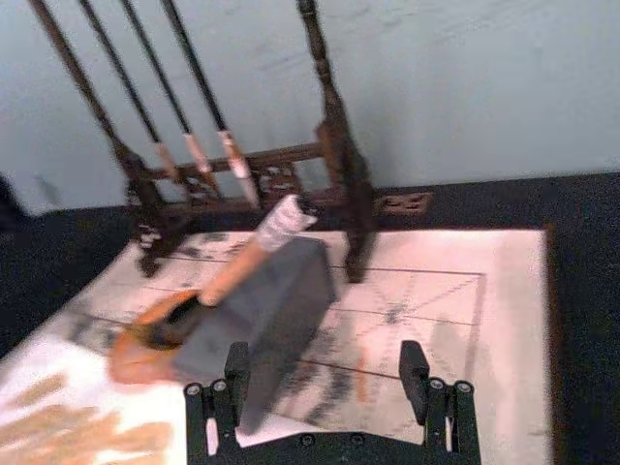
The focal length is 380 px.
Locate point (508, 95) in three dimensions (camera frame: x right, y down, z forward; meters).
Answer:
(0.178, -0.122, 0.336)

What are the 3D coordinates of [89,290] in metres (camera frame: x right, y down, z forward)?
(-0.268, 0.071, 0.466)

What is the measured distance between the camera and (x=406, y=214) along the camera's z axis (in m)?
0.381

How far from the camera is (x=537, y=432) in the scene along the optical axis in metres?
0.190

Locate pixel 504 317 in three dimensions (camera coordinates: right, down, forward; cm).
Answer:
(12.8, 5.5, 24.7)

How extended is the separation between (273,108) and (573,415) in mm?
390

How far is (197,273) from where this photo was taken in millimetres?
417

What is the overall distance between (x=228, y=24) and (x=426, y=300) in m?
0.347

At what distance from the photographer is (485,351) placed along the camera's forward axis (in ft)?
0.761

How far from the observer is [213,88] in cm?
46.3

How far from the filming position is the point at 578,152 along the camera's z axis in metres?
0.341

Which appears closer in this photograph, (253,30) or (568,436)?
(568,436)

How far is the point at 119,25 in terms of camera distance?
463 mm

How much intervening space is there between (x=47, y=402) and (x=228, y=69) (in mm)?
376

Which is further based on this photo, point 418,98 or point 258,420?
point 418,98

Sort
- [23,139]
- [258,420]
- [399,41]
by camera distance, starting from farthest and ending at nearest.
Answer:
1. [23,139]
2. [399,41]
3. [258,420]

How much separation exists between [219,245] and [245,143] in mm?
140

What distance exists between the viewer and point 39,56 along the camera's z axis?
0.564 metres

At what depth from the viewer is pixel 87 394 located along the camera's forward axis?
1.021 ft

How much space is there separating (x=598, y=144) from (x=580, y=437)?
0.851ft

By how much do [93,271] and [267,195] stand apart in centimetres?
30.0

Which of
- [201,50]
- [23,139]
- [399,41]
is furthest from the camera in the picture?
[23,139]

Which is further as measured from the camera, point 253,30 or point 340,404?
point 253,30
